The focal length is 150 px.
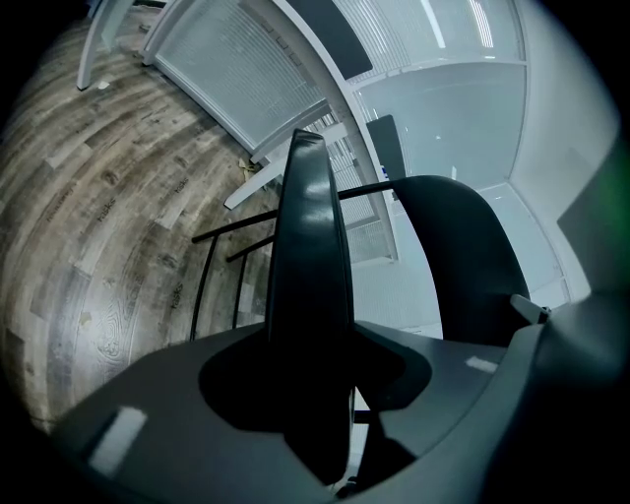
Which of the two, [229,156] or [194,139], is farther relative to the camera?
[229,156]

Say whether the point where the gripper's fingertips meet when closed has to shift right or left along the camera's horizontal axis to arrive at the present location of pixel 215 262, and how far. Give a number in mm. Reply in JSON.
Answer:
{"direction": "left", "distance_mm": 451}

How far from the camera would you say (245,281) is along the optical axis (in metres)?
0.717

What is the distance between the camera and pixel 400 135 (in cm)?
79.9

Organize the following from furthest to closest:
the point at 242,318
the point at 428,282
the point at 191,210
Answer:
1. the point at 428,282
2. the point at 242,318
3. the point at 191,210

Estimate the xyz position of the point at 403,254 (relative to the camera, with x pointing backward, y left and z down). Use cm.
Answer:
(-124.2, -82.4, 4.9)

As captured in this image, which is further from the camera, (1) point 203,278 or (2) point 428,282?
(2) point 428,282

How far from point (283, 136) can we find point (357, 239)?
3.845 ft

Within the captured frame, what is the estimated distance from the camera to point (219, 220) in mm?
662

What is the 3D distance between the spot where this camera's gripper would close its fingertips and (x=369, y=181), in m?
0.605

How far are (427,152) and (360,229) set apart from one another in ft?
3.179

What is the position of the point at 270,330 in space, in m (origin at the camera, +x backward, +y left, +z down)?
(-0.074, 0.024, 0.045)

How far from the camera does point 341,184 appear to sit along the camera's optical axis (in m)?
1.233

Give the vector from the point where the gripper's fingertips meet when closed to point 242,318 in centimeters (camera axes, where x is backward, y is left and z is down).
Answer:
(-53.1, 35.0, 28.3)

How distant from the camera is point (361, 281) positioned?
134.4cm

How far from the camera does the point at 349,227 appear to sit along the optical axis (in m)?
1.637

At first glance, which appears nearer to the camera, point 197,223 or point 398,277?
point 197,223

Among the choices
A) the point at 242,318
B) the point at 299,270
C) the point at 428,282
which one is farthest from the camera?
the point at 428,282

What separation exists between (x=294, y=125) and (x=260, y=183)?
1.776 ft

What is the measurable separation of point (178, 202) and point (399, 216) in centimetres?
176.4

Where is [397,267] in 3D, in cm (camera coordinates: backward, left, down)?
(-122.2, -75.1, 16.3)

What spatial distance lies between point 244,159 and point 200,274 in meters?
0.817

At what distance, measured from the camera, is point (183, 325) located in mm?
410

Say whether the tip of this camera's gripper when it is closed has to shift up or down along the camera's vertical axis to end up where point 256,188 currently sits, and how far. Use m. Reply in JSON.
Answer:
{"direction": "up", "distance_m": 0.330}

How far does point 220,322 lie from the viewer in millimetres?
544

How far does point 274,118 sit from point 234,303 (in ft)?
3.759

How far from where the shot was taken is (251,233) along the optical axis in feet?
2.723
